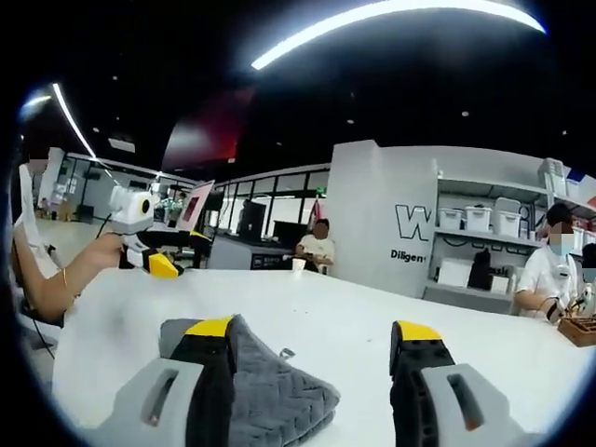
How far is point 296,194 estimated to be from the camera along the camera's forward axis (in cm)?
448.7

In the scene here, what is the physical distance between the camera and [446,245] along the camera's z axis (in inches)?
82.67

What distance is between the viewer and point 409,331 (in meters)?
0.088

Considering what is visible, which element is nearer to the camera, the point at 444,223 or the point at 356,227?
the point at 444,223

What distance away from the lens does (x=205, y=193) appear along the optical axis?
706 millimetres

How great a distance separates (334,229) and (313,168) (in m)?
1.910

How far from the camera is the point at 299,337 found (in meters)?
0.387

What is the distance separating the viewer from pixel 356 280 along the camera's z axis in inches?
107.46

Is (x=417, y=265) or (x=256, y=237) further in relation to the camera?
(x=256, y=237)

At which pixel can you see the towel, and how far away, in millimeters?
(265, 391), 159 millimeters

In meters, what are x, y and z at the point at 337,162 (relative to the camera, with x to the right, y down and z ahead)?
(0.480, -1.156, 3.078)

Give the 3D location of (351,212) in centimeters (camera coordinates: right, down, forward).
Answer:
(64.1, -29.5, 287.3)

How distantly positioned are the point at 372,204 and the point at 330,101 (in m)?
1.575

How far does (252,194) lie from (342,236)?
347.5 cm

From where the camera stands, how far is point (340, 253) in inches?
113.63

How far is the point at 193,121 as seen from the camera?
29.05 inches

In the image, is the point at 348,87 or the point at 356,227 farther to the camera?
the point at 356,227

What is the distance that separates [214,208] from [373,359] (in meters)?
3.281
